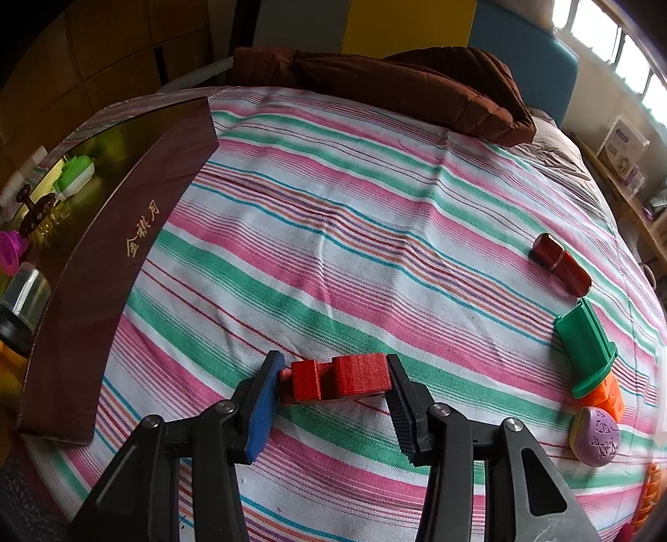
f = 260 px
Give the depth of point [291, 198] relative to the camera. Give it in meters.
0.179 meters
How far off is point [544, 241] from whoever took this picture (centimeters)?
16.3 centimeters
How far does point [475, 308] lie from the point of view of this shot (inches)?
5.7 inches
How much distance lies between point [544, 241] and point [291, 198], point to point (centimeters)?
20.9 centimeters
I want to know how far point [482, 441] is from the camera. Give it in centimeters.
6.0 centimeters
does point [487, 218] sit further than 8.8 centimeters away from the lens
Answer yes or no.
yes
